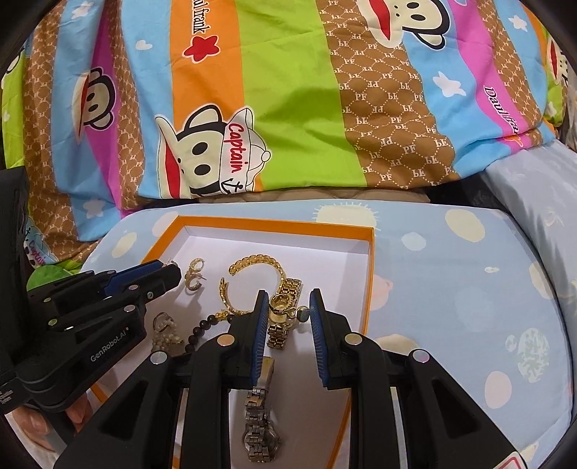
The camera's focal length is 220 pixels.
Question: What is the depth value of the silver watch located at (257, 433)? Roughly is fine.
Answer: Approx. 97mm

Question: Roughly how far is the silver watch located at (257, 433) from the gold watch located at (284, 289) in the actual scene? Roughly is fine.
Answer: Approx. 107mm

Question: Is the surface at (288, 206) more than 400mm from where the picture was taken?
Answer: No

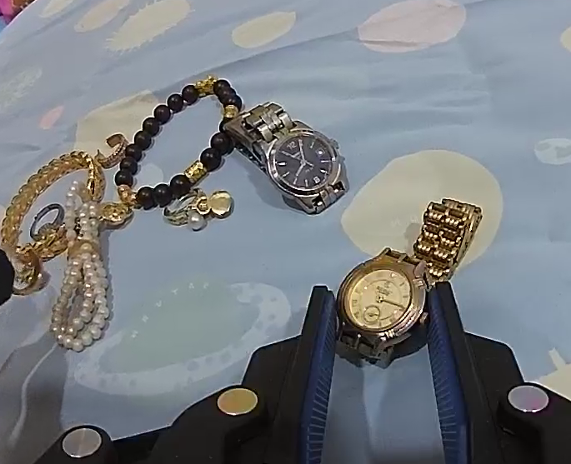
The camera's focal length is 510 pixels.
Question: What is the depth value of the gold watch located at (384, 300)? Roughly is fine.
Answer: Approx. 121mm

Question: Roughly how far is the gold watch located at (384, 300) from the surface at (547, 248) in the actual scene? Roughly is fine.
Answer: Approx. 48mm

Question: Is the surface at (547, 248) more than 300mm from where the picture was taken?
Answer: No

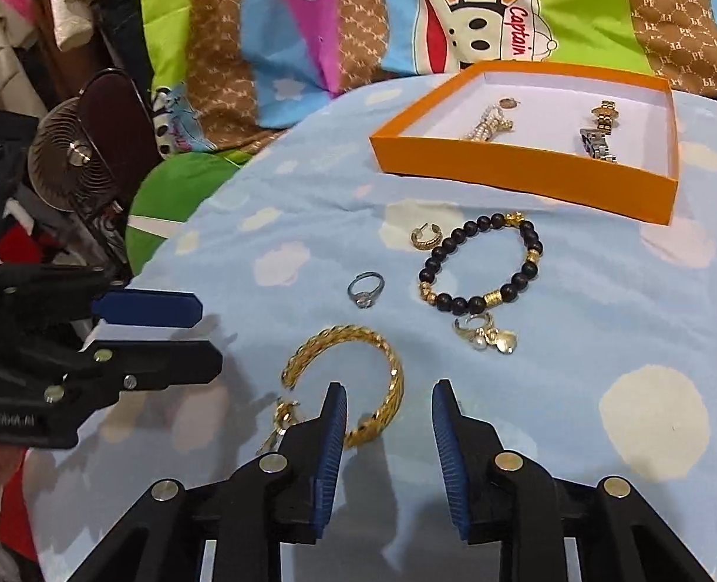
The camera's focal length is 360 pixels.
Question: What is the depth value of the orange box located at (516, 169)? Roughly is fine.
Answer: Approx. 190mm

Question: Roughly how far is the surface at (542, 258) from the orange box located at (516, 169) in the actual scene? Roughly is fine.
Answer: Approx. 63mm

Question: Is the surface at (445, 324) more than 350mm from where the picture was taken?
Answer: No

